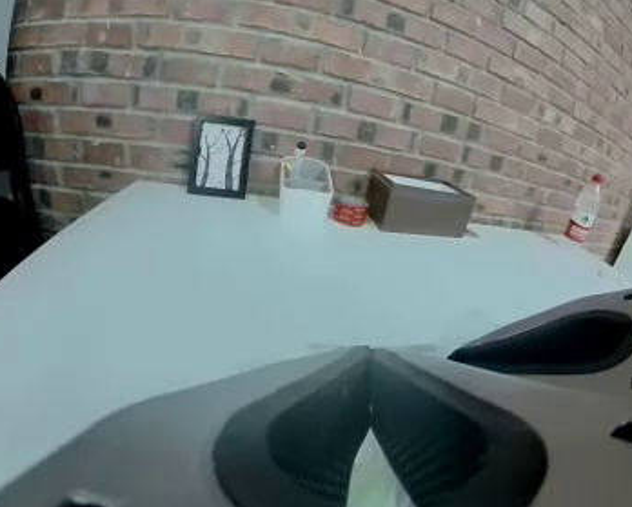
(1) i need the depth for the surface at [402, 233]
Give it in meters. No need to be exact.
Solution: 0.51 m.
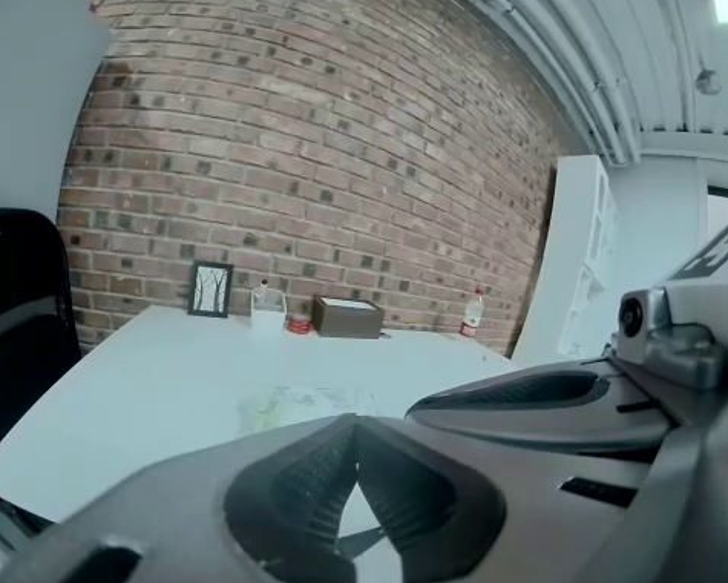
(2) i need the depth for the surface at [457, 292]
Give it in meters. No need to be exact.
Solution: 1.01 m.
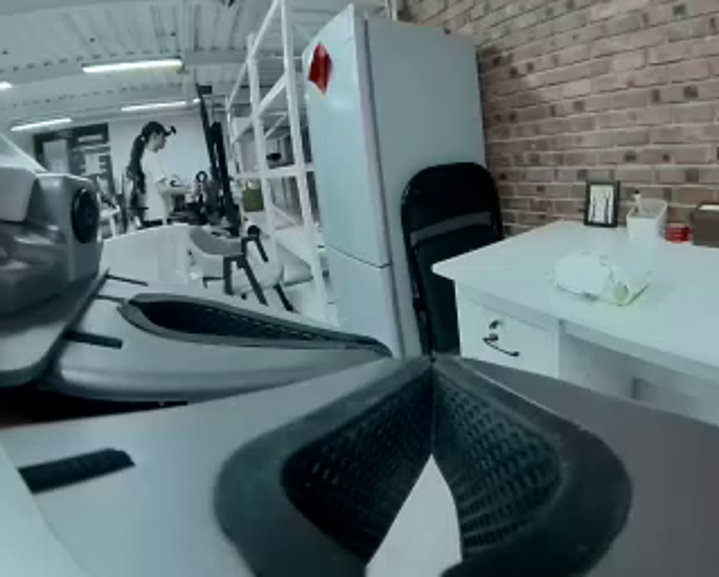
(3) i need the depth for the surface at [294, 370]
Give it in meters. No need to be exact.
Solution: 0.10 m.
